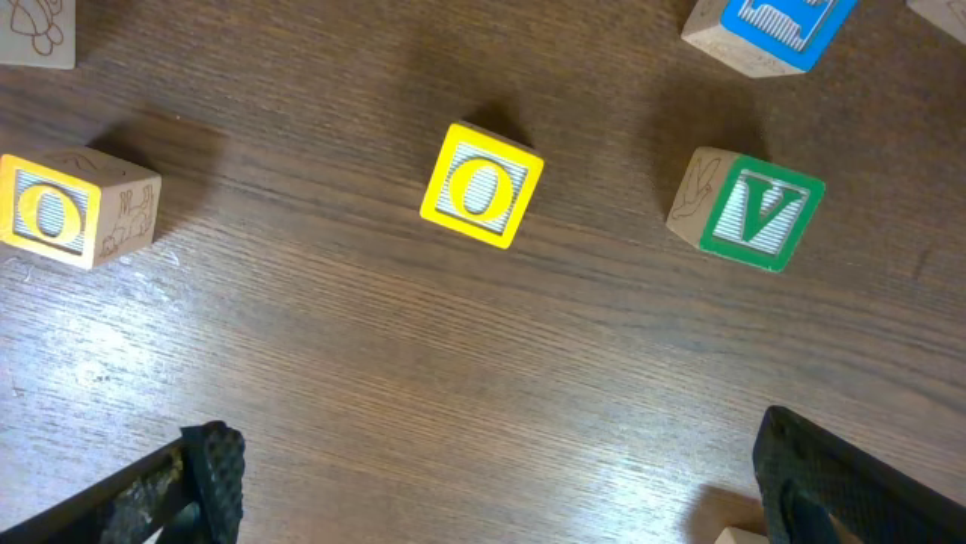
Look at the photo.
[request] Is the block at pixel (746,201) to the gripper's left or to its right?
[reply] right
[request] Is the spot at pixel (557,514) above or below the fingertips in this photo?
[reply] below
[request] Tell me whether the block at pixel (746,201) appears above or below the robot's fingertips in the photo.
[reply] above
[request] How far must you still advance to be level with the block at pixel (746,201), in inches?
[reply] approx. 2.8 inches
